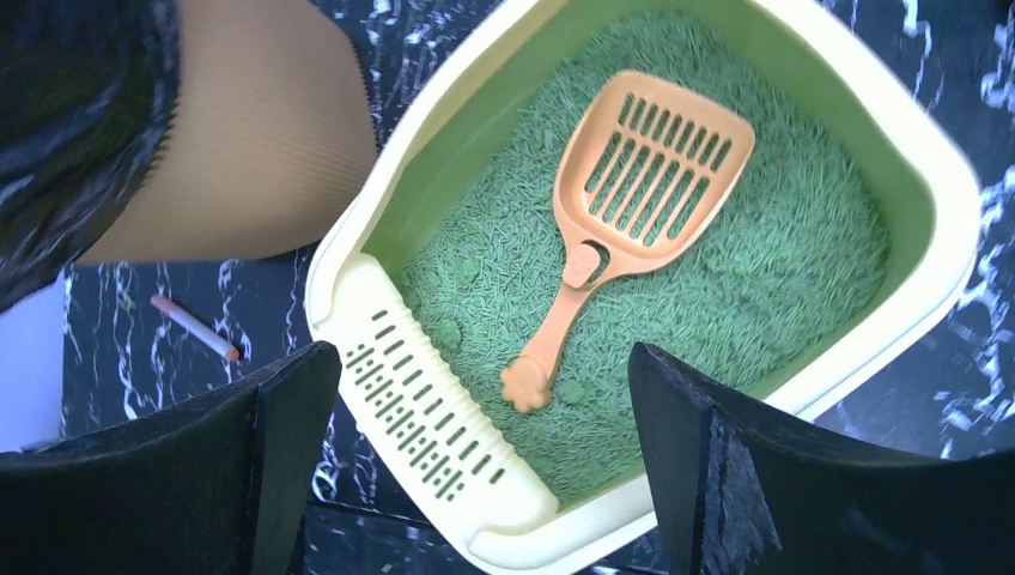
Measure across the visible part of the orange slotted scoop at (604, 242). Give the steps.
Real size ≈ 23.8 cm
Endpoints: (511, 402), (693, 92)
Size in pixels = sqrt((693 - 511)^2 + (402 - 92)^2) = 359 px
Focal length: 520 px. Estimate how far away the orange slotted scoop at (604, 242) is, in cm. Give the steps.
Distance from the camera = focal length * real size / size in pixels = 520 * 23.8 / 359 = 34.5 cm
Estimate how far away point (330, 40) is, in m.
0.419
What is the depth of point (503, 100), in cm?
36.0
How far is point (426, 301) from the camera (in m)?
0.427
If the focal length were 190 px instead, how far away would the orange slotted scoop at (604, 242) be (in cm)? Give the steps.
Distance from the camera = focal length * real size / size in pixels = 190 * 23.8 / 359 = 12.6 cm
